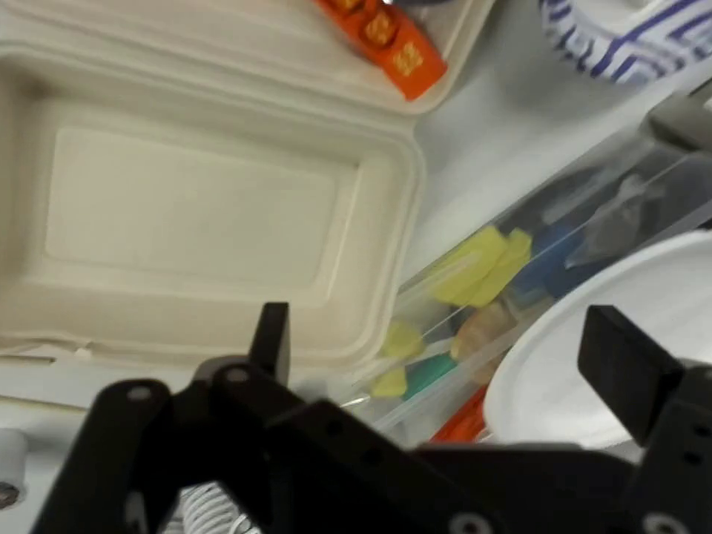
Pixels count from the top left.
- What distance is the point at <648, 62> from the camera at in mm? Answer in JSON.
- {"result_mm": 323}
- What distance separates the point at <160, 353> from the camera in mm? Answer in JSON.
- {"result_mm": 312}
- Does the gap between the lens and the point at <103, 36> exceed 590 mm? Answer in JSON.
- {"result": false}
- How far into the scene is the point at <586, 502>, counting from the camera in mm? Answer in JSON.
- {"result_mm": 85}
